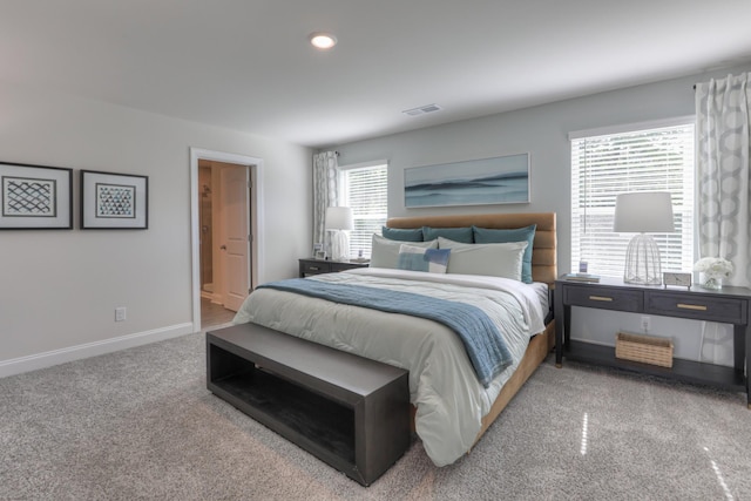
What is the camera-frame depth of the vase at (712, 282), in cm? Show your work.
Edge pixels: (699, 280), (723, 283)
True size across the view ≈ 17.3 cm
Size in pixels = √((723 - 699)² + (283 - 280)²) = 24 px
Focal length ≈ 370 px
Distance from the camera = focal length · true size / size in pixels = 370 · 17.3 / 24 = 266.7 cm
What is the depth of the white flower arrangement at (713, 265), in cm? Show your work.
Edge pixels: (694, 265), (732, 268)
True size across the view ≈ 27.4 cm
Size in pixels = √((732 - 694)² + (268 - 265)²) = 38 px
Distance from the camera = focal length · true size / size in pixels = 370 · 27.4 / 38 = 266.8 cm
